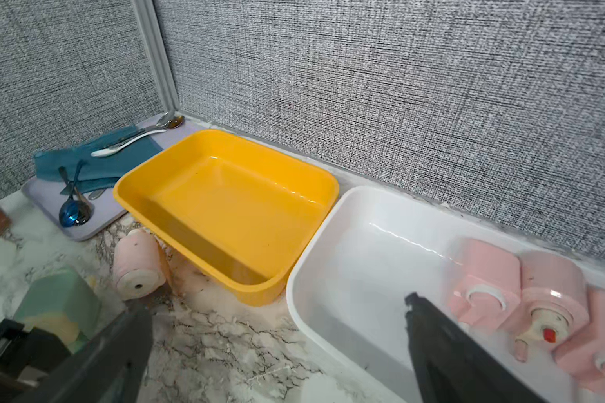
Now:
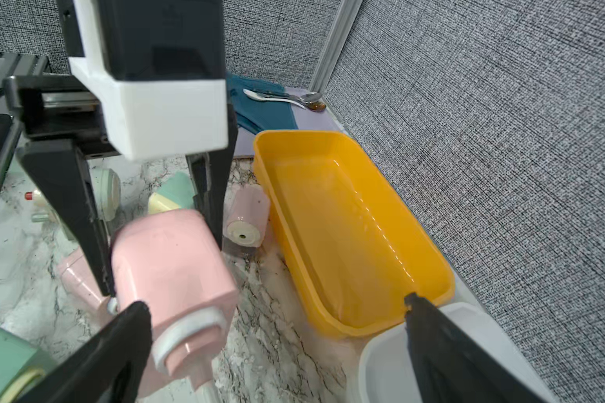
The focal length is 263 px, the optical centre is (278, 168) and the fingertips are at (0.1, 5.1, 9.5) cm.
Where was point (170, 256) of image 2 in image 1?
out of view
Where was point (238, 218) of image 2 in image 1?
[123, 273]
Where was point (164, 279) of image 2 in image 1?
out of view
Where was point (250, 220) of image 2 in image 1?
[136, 266]
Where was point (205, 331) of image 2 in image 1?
out of view
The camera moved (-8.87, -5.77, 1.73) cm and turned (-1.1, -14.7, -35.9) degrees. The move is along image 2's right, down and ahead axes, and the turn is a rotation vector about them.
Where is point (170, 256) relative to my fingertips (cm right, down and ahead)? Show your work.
Same point in image 1: out of view, so can't triangulate
Estimated depth ≈ 13.6 cm
Right of the camera ≈ -5.6 cm
Down from the camera ≈ 4.3 cm
From the fingertips = (right, down, depth) - fingertips = (-5.6, 4.3, 13.6) - (0.1, 5.1, 9.5) = (-5.7, -0.8, 4.1) cm
Would the fingertips close on that exact spot? no
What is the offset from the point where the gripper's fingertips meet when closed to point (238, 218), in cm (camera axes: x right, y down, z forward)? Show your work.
Same point in image 1: (123, 273)
Lens distortion: small
Without the rotation = (123, 273) rotated by (1.1, 14.7, 35.9) degrees = (175, 177)
Shift in x = 175 - 238 = -63 px
Pixels from centre = 175 - 278 = -103 px
Depth = (focal length * move right - pixels from centre * move ahead) / shift = (263 * (-8.87) - (-103) * 1.73) / (-63) = (-2332.81 - (-178.19)) / (-63) = -2154.62 / (-63) = 34.2 cm
Right of the camera ≈ -5.1 cm
Down from the camera ≈ 6.1 cm
From the fingertips = (right, down, depth) - fingertips = (-5.1, 6.1, 34.2) - (0.1, 5.1, 9.5) = (-5.2, 1.0, 24.7) cm
Would the fingertips close on that exact spot? no
